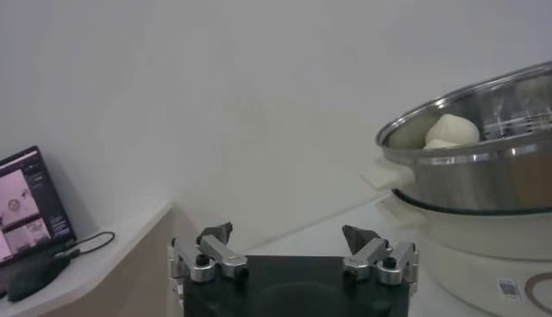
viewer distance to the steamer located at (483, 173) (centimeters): 26
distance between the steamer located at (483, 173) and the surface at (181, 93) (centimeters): 64
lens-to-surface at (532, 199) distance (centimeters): 25
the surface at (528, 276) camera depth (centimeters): 29
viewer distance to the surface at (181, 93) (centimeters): 70
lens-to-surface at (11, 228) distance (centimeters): 74
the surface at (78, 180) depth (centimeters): 75
